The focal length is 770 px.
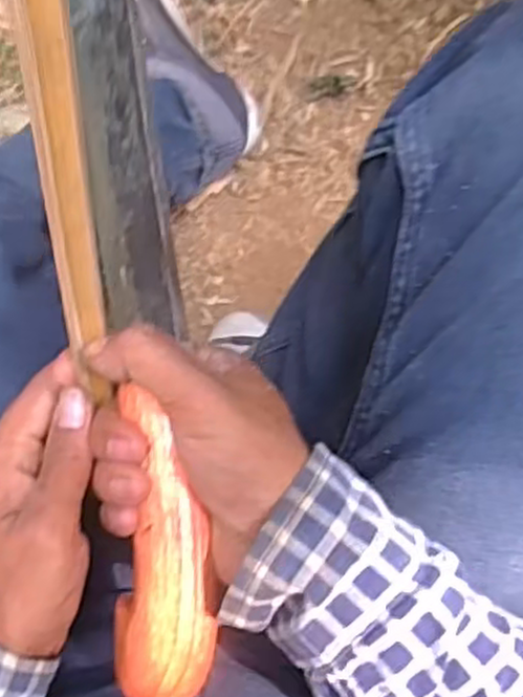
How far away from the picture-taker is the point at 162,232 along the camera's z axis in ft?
1.055

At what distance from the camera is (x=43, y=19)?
9.23 inches

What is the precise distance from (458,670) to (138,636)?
12.7 cm

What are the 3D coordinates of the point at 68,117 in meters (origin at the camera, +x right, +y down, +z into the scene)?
(-0.062, -0.070, 0.256)

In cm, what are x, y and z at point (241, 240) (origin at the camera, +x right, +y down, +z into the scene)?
(-2.5, -11.0, 87.5)

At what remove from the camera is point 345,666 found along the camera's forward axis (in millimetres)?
281

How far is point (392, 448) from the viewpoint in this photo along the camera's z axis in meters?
0.347

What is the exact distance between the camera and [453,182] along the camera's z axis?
1.042 feet

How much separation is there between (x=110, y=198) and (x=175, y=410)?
0.350 feet

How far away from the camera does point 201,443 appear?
282 millimetres

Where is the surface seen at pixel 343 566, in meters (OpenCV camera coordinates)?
(0.030, 0.080, 0.277)

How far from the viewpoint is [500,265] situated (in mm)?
306

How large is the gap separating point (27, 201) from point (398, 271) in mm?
293

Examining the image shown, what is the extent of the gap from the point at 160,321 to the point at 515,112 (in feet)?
0.482

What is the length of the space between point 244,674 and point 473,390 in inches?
7.07

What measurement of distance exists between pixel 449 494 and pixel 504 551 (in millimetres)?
33

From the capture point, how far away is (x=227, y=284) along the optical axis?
850 millimetres

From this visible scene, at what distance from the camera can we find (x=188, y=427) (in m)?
0.284
